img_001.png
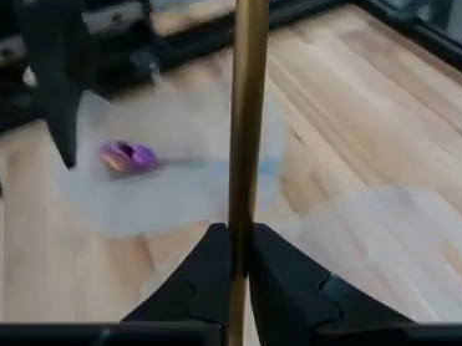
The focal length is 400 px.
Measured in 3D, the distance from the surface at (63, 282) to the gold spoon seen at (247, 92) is thirty-four centimetres.
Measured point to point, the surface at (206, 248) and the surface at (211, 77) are forty-eight centimetres apart.
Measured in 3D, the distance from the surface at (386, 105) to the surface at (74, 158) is thirty-eight centimetres.
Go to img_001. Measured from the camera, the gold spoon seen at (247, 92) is nine centimetres away.
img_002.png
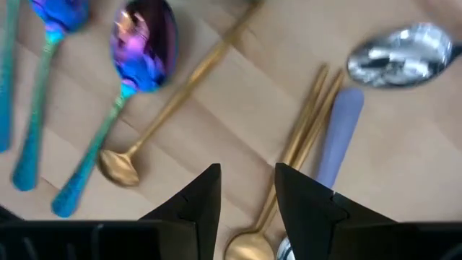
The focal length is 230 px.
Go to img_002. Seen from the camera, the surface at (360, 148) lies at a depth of sixteen centimetres.
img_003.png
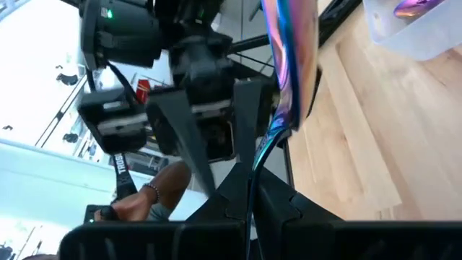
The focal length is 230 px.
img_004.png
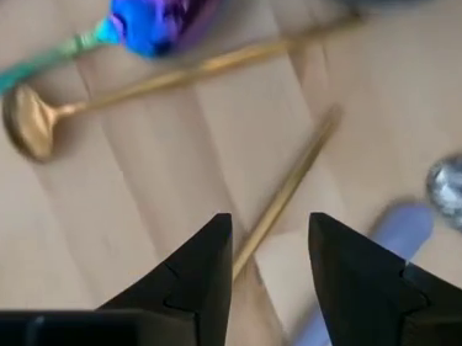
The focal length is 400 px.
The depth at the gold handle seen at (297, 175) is seventeen centimetres.
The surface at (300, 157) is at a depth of seventeen centimetres.
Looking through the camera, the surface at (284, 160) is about seventeen centimetres away.
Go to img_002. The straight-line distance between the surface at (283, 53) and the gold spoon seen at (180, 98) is seven centimetres.
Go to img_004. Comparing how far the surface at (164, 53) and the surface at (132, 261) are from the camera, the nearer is the surface at (164, 53).
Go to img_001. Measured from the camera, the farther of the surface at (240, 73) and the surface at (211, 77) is the surface at (211, 77).
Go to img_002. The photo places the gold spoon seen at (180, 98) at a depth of sixteen centimetres.
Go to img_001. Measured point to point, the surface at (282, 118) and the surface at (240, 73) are thirty-nine centimetres apart.
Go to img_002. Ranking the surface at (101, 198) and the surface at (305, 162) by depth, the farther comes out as the surface at (101, 198).
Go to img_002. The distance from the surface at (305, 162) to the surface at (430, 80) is nine centimetres.
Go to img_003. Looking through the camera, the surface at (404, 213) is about thirty centimetres away.
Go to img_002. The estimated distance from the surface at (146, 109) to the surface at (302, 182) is twelve centimetres.
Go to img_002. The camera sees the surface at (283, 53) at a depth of fifteen centimetres.
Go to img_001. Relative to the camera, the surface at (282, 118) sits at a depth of forty-seven centimetres.
